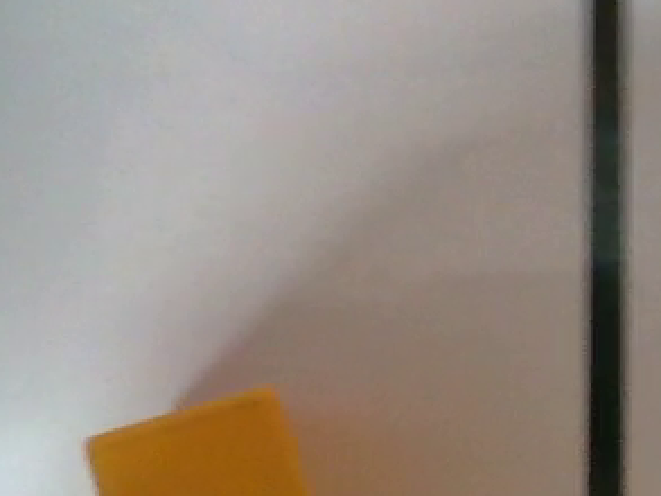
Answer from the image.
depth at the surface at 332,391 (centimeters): 9.7
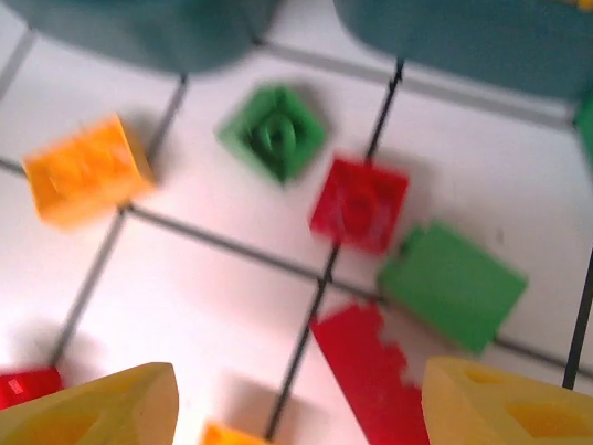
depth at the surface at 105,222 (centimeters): 20.4
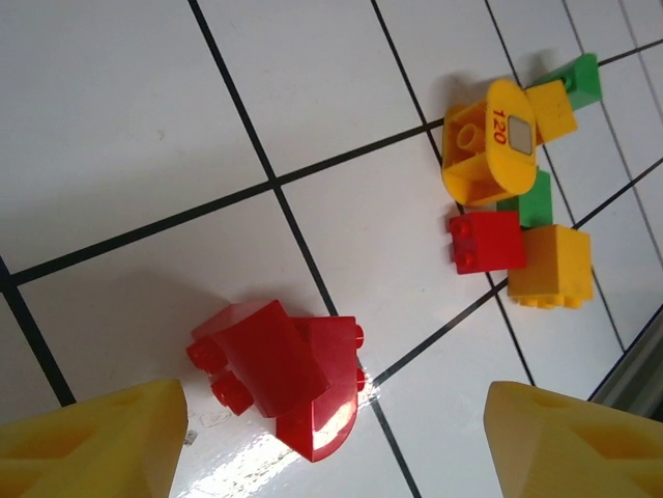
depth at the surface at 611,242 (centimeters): 30.5
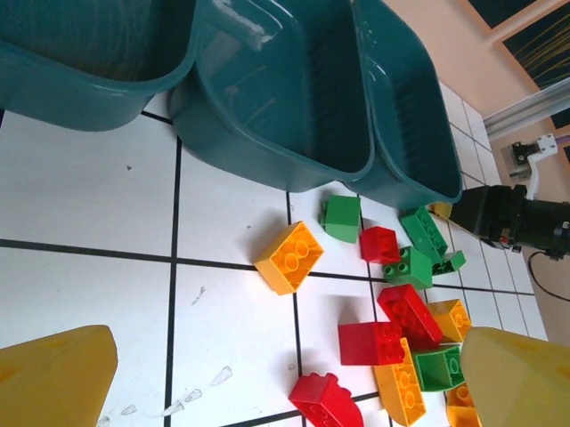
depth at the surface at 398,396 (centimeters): 28.4
